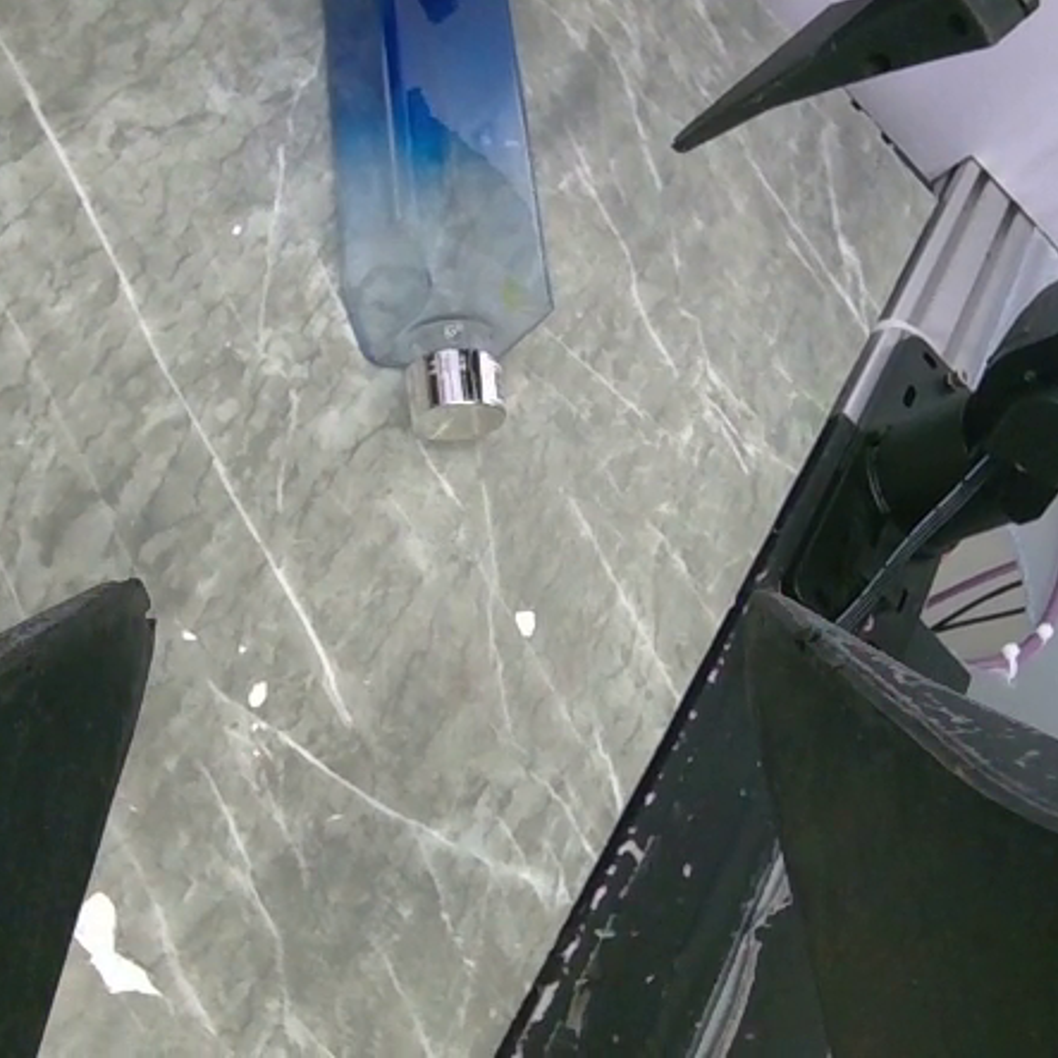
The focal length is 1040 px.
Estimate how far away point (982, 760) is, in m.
0.087
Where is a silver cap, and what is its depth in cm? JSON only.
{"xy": [457, 376], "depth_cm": 35.9}
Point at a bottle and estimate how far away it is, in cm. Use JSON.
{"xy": [435, 199], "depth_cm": 37.8}
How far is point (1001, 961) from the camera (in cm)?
7.6
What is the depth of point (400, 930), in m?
0.329
